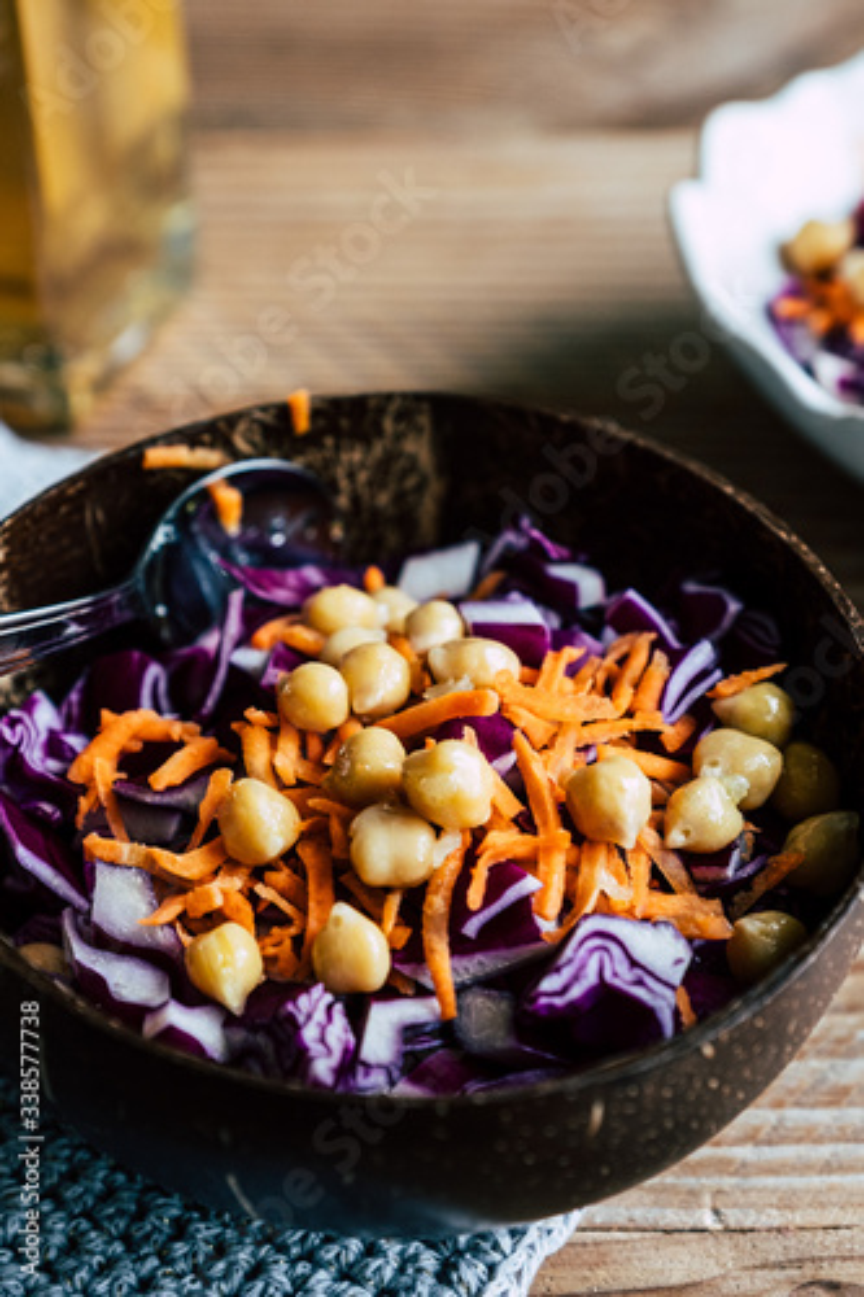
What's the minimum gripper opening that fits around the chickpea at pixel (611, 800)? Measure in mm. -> 11 mm
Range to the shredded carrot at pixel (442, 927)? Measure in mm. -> 315 mm
